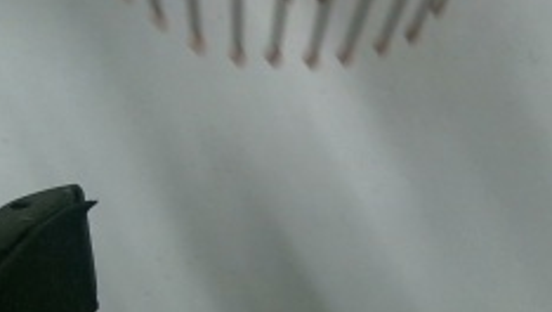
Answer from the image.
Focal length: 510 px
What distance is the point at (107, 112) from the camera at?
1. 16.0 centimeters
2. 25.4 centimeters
1
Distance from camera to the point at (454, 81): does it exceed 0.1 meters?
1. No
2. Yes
2
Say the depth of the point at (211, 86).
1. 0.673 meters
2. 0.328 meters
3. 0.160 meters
3
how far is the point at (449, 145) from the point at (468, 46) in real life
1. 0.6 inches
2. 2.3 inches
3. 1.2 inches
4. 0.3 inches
3
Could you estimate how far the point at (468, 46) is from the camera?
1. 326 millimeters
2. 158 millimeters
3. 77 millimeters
2
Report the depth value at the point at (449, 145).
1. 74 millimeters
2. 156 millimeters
2
